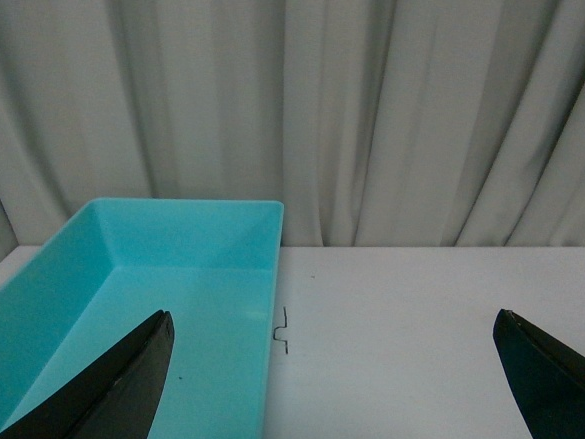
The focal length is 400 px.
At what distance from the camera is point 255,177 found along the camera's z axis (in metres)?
0.531

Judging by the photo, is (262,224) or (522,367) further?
(262,224)

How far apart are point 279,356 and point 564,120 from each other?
45.7 cm

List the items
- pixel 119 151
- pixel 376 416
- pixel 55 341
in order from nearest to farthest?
pixel 376 416 → pixel 55 341 → pixel 119 151

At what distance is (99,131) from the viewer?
473mm

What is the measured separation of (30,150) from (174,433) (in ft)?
1.283

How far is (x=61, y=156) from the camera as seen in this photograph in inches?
20.32

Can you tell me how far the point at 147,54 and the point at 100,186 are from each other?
0.181 metres

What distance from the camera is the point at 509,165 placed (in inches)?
20.52

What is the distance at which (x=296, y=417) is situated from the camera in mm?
356

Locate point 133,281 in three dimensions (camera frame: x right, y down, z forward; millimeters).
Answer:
(-208, 81, 518)

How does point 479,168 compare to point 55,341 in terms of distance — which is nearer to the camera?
point 55,341

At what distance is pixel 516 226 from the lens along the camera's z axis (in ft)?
1.941

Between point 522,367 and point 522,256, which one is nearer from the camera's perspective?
point 522,367

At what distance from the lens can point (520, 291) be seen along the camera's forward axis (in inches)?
20.41

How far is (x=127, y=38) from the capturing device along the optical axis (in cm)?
43.6

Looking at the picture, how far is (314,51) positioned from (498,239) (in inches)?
15.85

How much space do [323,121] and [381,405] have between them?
0.318m

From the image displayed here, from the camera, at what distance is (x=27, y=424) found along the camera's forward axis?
0.204 ft

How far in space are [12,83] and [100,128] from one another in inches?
4.27

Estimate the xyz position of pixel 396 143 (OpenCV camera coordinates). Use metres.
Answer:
(0.128, -0.094, 0.495)

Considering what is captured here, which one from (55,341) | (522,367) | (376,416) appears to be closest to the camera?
(522,367)

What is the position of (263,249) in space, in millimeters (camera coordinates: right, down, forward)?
(-38, 40, 526)
